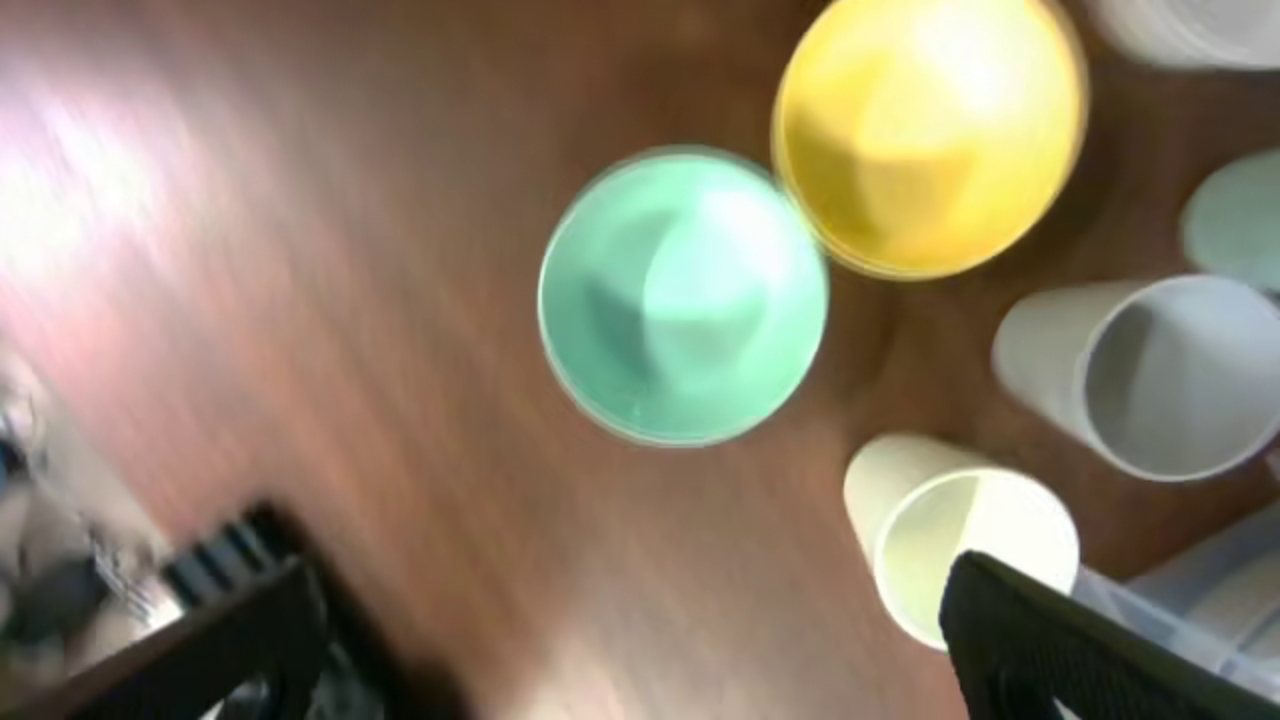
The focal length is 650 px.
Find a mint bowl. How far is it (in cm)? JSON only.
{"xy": [685, 295], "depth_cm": 31.7}
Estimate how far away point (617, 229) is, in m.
0.308
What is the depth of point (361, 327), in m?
0.323
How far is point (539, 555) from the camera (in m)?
0.341
